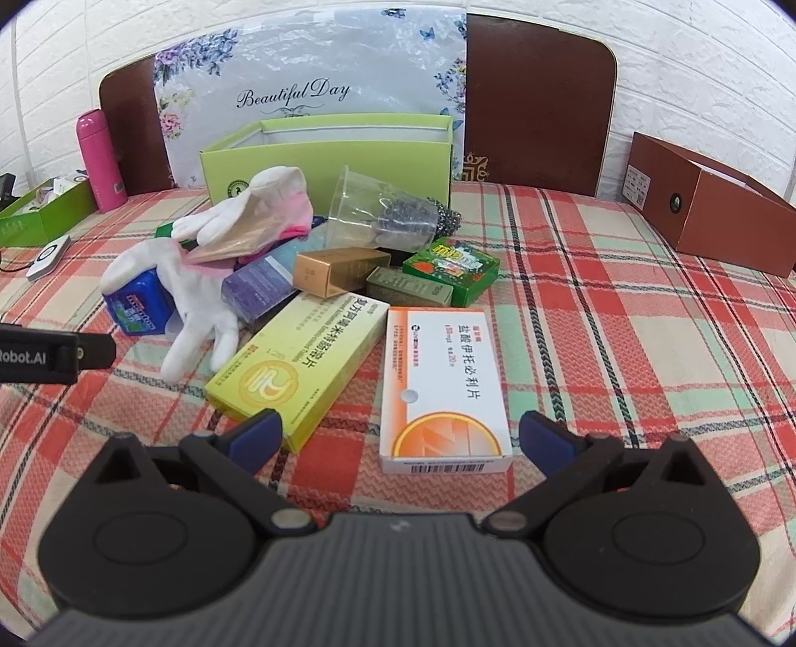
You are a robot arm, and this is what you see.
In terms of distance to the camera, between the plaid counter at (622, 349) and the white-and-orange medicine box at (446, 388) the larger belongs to the plaid counter.
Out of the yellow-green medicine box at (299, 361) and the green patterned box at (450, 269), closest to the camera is the yellow-green medicine box.
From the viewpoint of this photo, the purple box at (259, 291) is 24.6 centimeters away.
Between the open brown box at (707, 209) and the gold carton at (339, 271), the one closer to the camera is the gold carton.
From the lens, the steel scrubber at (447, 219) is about 32.2 centimeters away.
